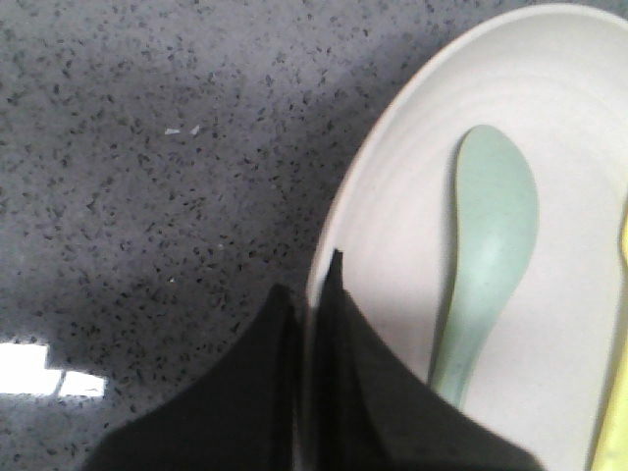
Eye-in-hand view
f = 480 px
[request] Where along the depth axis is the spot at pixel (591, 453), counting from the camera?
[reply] 20.5cm
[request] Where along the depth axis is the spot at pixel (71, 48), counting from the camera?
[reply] 16.7cm
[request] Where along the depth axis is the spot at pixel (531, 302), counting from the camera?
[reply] 19.7cm
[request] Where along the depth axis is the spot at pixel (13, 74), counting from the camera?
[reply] 16.2cm
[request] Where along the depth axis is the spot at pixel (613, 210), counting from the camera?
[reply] 21.1cm
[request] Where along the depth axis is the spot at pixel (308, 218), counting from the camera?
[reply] 18.1cm
